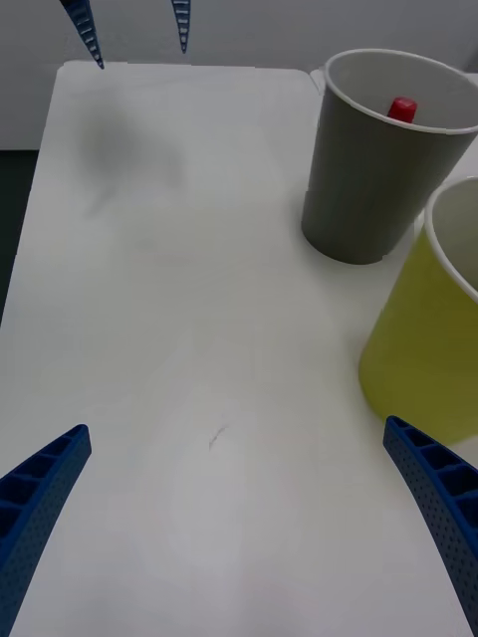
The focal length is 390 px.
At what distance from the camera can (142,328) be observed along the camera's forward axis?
0.491 m

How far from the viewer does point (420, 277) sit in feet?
1.057

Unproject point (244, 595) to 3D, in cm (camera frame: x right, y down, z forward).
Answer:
(0.9, 24.2, 34.1)

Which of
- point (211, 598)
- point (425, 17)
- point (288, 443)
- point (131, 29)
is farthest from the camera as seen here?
point (425, 17)

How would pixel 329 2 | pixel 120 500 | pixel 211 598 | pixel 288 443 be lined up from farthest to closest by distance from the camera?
1. pixel 329 2
2. pixel 288 443
3. pixel 120 500
4. pixel 211 598

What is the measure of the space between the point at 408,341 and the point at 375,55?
0.415 meters

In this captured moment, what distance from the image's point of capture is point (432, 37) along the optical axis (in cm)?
131.4

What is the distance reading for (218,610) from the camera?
33.3 centimetres

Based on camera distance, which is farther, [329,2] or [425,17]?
[425,17]

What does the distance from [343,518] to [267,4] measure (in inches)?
46.79

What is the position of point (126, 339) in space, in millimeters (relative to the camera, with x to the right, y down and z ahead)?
(-132, 23, 479)

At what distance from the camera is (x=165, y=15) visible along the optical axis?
1073 mm

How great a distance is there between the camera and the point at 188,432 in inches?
16.59

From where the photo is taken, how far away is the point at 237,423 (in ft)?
1.421

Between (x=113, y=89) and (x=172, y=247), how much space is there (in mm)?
492

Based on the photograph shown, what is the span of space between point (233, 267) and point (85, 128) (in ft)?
1.400

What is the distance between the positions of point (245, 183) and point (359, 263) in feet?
0.820

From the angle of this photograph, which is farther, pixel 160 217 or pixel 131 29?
pixel 131 29

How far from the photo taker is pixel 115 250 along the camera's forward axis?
1.841 feet

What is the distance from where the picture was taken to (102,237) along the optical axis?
57.1cm

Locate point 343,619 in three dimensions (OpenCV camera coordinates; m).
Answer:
(0.095, 0.261, 0.338)

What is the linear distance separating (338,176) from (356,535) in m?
0.415

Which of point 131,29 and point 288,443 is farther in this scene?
point 131,29
